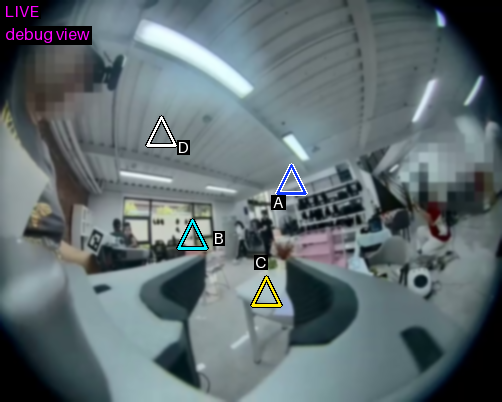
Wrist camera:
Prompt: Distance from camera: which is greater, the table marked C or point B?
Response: Point B.

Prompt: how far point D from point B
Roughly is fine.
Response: 13 ft.

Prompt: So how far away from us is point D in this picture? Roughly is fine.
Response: 5 ft.

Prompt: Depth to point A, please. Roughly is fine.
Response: 14 ft.

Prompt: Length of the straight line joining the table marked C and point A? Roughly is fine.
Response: 14 ft.

